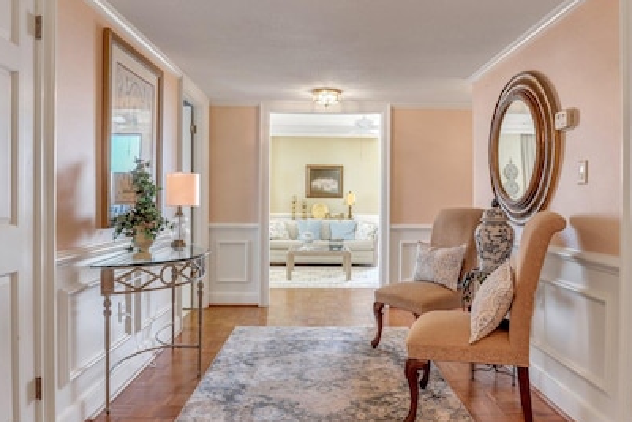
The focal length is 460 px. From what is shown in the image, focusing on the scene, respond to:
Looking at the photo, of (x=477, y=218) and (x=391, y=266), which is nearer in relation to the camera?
(x=477, y=218)

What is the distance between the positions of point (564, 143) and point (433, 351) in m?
1.37

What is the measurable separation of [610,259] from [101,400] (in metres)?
2.68

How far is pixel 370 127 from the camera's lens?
755 centimetres

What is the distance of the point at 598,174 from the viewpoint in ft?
7.19

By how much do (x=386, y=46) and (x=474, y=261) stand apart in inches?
66.3

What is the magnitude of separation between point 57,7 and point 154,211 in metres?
1.12

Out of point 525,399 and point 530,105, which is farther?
point 530,105

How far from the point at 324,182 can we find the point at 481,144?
5090mm

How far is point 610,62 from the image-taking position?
2.08 meters

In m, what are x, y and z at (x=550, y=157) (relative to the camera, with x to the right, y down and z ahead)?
(1.37, -0.31, 2.64)

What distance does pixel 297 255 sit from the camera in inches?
297

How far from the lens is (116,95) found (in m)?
2.72

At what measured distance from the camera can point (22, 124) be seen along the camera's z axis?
6.23 ft

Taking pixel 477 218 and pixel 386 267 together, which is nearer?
pixel 477 218

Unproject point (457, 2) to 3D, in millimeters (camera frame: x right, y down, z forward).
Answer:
(745, -1095, 2372)

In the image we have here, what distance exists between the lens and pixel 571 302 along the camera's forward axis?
2.45 metres

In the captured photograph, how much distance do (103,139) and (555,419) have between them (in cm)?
286

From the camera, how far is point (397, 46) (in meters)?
3.11

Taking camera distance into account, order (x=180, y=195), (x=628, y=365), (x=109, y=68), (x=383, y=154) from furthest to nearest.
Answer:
(x=383, y=154) → (x=180, y=195) → (x=109, y=68) → (x=628, y=365)

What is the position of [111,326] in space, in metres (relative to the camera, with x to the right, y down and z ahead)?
(-1.20, 0.67, 2.79)

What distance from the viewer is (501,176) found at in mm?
3286

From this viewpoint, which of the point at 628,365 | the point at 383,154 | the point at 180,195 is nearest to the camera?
the point at 628,365
